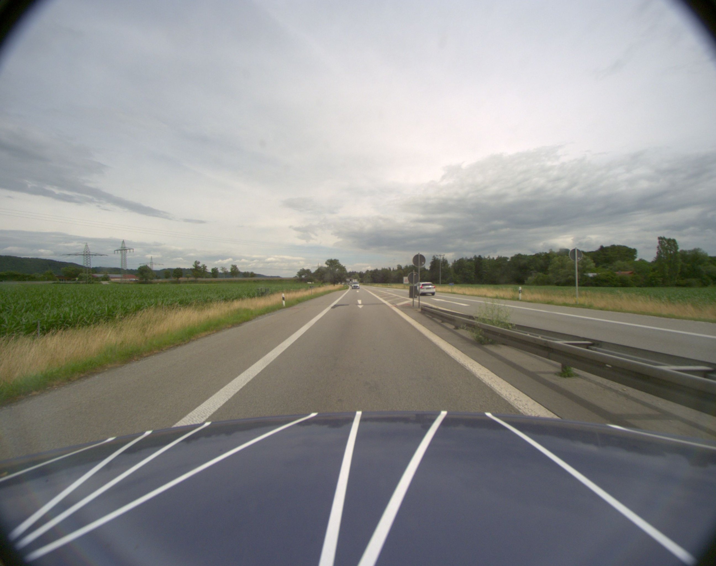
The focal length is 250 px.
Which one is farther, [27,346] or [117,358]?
[27,346]

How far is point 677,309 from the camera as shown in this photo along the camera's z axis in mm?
19350

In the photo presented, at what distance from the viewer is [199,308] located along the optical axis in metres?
18.7

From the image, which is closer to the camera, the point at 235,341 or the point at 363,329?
the point at 235,341

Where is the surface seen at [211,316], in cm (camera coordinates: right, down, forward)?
(-854, 174, 1451)

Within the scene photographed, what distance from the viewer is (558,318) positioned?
10.4m

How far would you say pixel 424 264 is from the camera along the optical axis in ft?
47.2

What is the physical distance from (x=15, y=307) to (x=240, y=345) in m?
22.0

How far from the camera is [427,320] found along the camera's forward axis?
10619mm

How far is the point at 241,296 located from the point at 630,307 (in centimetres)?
3653

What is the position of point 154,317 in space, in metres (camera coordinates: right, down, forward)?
(-11.75, 1.81, 14.42)

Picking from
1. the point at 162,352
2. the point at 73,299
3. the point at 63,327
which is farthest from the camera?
the point at 73,299

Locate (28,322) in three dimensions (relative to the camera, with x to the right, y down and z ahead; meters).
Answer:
(-15.41, 1.73, 11.72)

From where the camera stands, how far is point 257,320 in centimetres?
1203

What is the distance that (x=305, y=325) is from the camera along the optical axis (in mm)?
10289

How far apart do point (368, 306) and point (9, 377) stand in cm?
1420

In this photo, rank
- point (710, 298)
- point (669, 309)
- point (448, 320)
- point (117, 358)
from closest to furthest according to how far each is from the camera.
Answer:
point (117, 358) → point (448, 320) → point (669, 309) → point (710, 298)

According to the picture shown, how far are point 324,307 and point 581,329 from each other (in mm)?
13366

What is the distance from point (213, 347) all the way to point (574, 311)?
15774 millimetres

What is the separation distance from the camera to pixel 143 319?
44.8ft

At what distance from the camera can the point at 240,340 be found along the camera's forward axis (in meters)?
7.73

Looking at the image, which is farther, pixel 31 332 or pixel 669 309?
pixel 669 309

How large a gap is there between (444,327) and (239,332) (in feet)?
24.2
